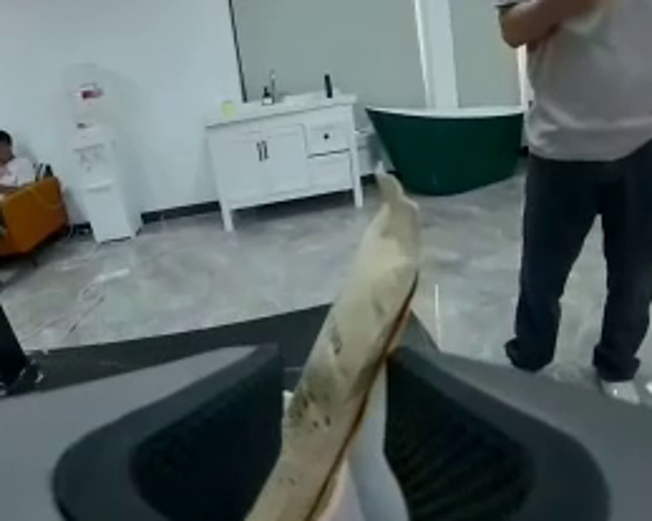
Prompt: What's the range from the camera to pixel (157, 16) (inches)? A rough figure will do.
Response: 91 inches.

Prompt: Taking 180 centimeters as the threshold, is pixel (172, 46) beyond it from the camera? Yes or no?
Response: Yes.

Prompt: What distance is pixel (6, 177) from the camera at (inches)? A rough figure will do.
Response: 91 inches.

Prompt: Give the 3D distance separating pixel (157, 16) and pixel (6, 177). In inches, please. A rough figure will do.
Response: 66 inches.

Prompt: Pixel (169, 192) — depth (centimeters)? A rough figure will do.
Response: 290 centimeters.

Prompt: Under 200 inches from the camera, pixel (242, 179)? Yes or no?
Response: Yes.

